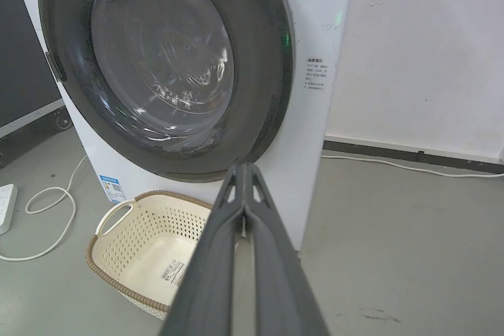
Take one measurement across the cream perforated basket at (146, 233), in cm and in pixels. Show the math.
Physical size ≈ 25.6 cm
Edges: (121, 293), (165, 190)
Apparent size = √((165 - 121)² + (293 - 190)²) = 112 px
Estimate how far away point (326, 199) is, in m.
0.79
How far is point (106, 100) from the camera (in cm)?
51.3
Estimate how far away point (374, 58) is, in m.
0.78
